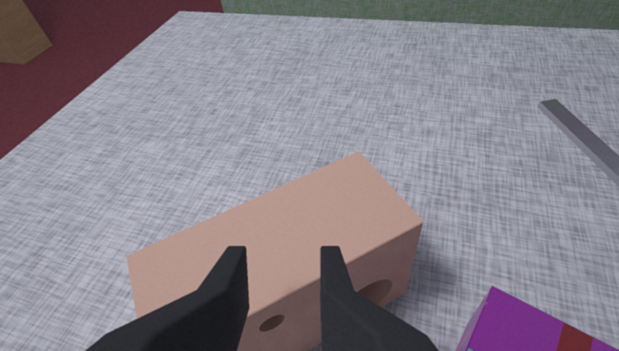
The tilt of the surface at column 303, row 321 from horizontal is 90°.
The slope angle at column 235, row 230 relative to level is 0°.
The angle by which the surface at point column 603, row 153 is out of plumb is 90°.
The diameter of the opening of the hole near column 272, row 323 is 12 mm.
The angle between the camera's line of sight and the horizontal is 48°.
